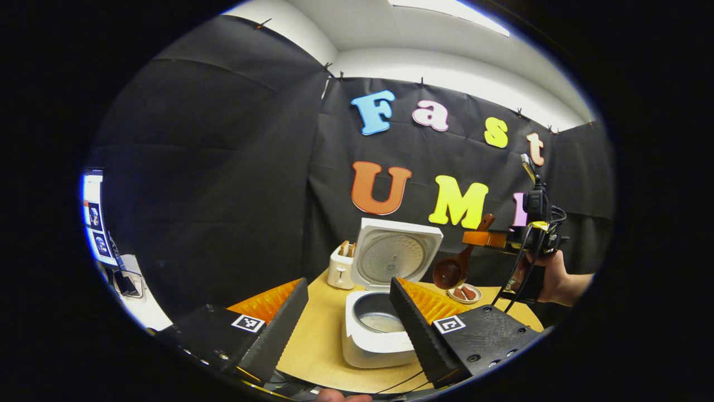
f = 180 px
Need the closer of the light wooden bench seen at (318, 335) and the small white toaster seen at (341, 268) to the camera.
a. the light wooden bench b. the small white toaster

a. the light wooden bench

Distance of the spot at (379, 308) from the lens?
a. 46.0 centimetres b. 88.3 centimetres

a. 46.0 centimetres

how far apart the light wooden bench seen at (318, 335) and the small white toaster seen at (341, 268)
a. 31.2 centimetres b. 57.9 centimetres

a. 31.2 centimetres

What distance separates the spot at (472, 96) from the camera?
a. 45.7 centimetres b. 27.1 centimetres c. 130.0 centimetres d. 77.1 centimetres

d. 77.1 centimetres

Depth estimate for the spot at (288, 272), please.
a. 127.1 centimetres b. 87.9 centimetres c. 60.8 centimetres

b. 87.9 centimetres

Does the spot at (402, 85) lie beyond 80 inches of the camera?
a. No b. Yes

a. No

